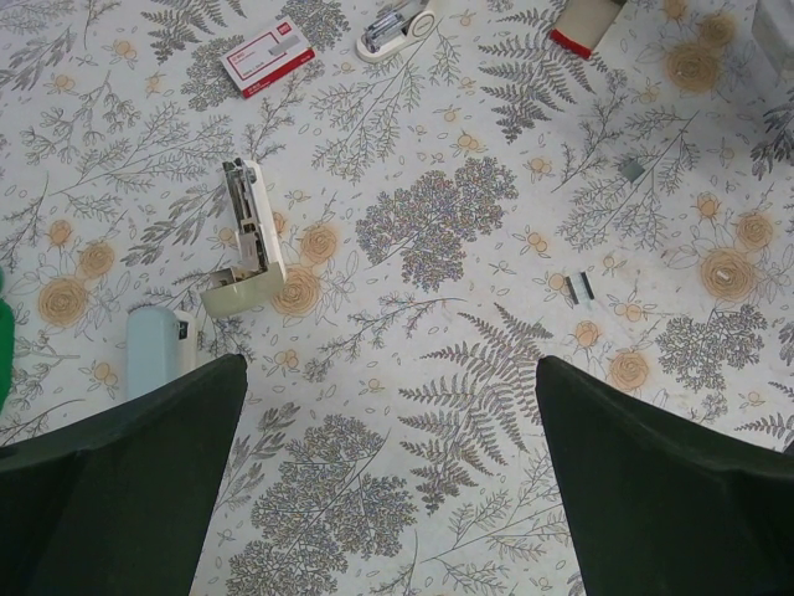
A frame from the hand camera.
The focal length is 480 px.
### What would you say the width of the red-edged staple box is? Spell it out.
four centimetres

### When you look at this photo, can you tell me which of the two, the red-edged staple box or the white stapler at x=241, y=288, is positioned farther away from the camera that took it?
the red-edged staple box

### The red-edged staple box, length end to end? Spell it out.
seven centimetres

